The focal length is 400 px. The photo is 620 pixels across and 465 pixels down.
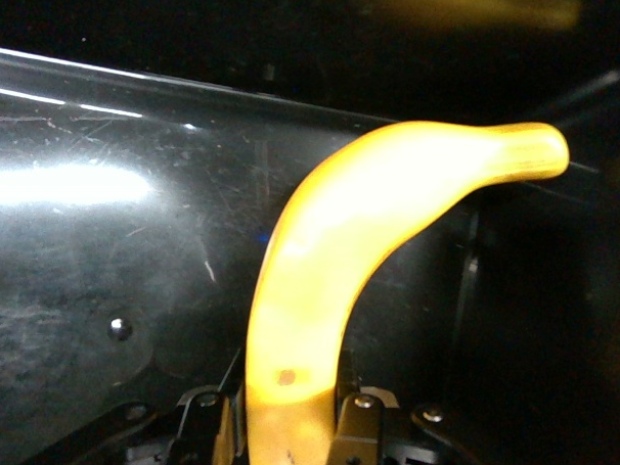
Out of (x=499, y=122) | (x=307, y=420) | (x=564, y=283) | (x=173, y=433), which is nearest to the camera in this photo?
(x=173, y=433)

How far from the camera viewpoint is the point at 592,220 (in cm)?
14.0

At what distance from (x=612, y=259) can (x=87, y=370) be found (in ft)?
0.694

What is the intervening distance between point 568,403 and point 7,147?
0.784ft

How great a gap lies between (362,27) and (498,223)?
10.8 cm

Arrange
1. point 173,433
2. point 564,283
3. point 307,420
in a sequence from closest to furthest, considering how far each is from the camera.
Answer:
point 173,433
point 307,420
point 564,283

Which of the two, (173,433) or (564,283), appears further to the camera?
(564,283)

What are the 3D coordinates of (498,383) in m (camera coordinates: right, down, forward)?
(0.082, 0.066, 0.169)

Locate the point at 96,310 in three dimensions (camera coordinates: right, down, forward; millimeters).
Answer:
(-90, 33, 169)

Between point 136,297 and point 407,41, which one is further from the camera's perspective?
point 136,297

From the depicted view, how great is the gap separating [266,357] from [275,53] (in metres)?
0.112

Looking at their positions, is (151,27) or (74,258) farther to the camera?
(74,258)

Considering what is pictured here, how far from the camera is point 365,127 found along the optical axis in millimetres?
182

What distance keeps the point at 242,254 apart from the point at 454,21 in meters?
0.119

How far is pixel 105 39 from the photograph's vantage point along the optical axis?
0.154m

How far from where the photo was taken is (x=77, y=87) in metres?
0.167

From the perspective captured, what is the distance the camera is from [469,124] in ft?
0.625

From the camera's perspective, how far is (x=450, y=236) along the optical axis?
197 mm

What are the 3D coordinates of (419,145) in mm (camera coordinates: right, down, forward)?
(38, -30, 137)

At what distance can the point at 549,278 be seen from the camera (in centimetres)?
15.3

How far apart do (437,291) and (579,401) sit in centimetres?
7.4

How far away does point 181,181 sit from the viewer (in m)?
0.171

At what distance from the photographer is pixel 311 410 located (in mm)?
134
